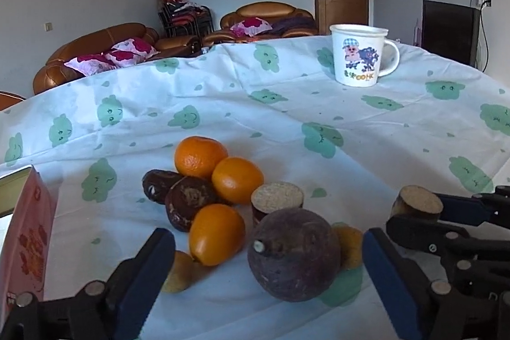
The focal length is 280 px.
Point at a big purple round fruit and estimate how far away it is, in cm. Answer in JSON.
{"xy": [294, 254], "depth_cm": 11.8}
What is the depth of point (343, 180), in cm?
22.9
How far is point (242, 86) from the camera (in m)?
0.445
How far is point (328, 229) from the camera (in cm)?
13.2
